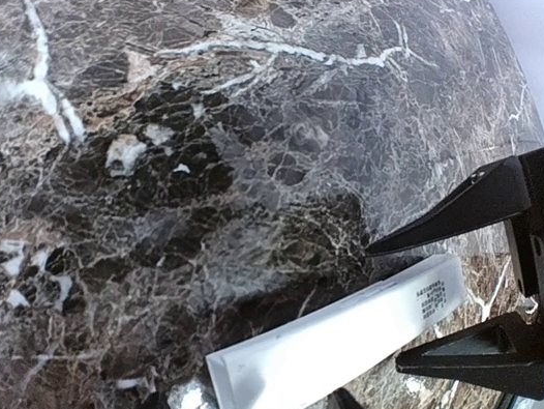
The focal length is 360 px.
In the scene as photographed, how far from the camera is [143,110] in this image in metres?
0.124

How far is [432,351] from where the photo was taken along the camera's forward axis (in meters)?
0.158

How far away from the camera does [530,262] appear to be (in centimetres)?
14.4

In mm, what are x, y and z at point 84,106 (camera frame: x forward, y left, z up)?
(112, 67, 36)

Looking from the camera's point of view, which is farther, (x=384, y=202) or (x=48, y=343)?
(x=384, y=202)

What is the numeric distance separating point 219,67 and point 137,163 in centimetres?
5.7

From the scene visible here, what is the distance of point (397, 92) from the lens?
0.216 m

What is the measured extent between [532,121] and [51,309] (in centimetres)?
59.3

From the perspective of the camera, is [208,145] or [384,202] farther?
[384,202]

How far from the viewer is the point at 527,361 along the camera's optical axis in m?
0.113

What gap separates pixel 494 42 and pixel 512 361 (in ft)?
1.455

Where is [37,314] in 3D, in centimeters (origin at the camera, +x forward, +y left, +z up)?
(9.4, 7.6, -3.5)

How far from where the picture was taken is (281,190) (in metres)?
0.153

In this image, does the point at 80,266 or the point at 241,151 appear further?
the point at 241,151

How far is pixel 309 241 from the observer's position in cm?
15.8

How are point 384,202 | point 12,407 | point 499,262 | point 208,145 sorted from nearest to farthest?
point 12,407 < point 208,145 < point 384,202 < point 499,262

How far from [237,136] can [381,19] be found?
0.161 metres

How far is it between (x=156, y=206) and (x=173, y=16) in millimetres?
84

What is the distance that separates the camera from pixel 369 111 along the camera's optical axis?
196mm

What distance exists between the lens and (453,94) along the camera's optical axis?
0.267 metres

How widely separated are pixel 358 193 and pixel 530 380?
124 millimetres

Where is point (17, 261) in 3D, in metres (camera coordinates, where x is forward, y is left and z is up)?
(0.093, 0.082, -0.018)

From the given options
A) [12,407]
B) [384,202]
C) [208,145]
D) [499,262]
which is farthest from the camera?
[499,262]
